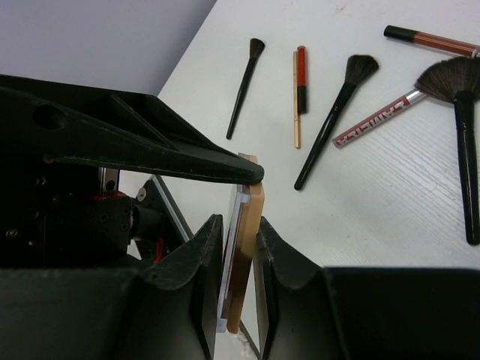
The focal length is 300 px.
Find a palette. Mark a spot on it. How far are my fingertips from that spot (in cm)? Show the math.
Where the fingertips would meet: at (237, 220), depth: about 14.9 cm
Palette: at (251, 217), depth: about 11.4 cm
Forward = object depth - fingertip depth = 11.4 - 14.9 = -3.5 cm
Right of the fingertips: about 0.5 cm
Down from the fingertips: about -0.6 cm
Straight-line distance = sqrt(forward^2 + right^2 + down^2) = sqrt((-3.5)^2 + 0.5^2 + (-0.6)^2) = 3.6 cm
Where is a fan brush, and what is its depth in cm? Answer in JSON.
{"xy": [461, 136], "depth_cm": 28.4}
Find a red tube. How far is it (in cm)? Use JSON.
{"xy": [379, 116], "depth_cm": 33.9}
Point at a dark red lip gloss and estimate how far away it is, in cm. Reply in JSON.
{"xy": [431, 39], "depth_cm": 31.8}
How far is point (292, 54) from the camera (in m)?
0.448
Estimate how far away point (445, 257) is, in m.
0.281
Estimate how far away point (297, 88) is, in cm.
41.8
